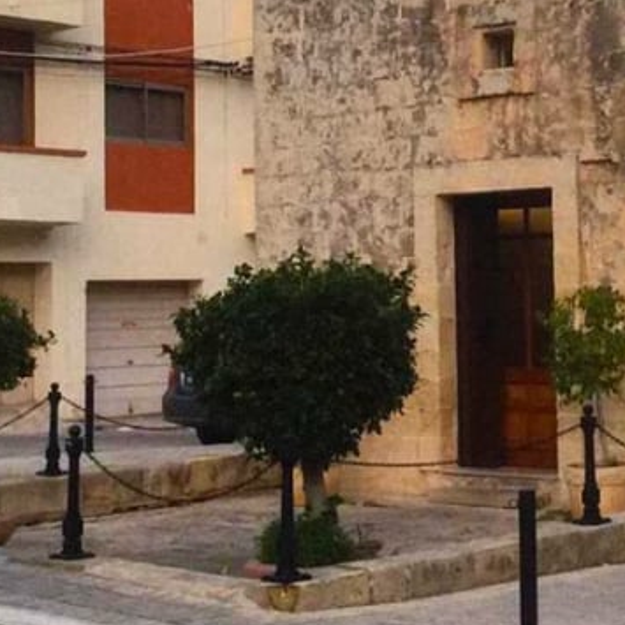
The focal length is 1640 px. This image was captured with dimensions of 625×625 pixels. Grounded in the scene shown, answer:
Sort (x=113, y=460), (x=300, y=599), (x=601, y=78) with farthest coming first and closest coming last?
(x=113, y=460)
(x=601, y=78)
(x=300, y=599)

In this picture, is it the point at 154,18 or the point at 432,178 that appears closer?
the point at 432,178

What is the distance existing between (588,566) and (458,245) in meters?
4.25

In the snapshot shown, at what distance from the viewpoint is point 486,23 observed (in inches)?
548

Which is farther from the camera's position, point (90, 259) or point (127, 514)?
point (90, 259)

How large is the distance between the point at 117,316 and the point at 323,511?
702 inches

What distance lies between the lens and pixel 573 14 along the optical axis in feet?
43.8

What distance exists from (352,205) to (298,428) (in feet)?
16.6

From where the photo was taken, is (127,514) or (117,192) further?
(117,192)

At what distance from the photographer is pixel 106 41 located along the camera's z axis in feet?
90.3

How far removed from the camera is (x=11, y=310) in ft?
44.5

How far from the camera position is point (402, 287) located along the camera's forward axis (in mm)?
11134

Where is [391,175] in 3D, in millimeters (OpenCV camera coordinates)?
(709, -1234, 14692)

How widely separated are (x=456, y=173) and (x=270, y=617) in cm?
605

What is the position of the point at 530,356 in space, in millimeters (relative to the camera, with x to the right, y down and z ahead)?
(1886, 384, 14125)

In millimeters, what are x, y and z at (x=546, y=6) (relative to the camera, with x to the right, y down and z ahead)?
(1958, -2571, 13524)

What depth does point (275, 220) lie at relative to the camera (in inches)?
618

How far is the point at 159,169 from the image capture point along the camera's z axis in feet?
93.3

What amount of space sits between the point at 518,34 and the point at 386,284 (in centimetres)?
375

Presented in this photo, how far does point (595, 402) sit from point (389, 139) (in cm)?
313

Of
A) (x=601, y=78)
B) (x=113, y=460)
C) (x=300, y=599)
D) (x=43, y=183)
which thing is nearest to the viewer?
(x=300, y=599)

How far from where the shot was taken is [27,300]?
27.0 meters

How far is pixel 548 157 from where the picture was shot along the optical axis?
1354 centimetres
